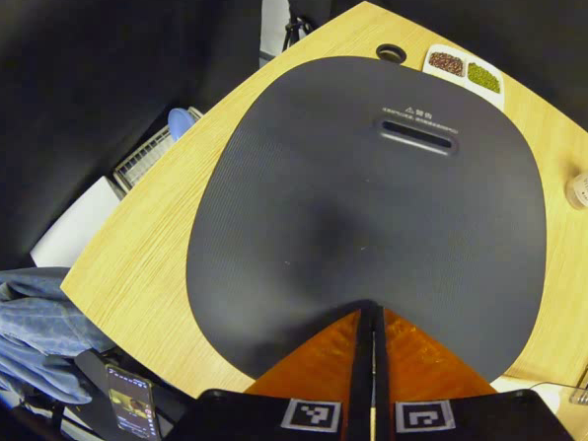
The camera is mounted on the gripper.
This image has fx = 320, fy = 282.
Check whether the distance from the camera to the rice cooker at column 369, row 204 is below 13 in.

Yes.

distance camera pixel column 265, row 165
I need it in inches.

7.1 in.

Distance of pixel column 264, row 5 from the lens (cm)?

86.8 cm.

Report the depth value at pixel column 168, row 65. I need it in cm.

76.6 cm.

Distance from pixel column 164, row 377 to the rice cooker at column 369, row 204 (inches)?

13.6 in.

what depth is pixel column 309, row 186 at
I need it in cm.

17.8 cm.

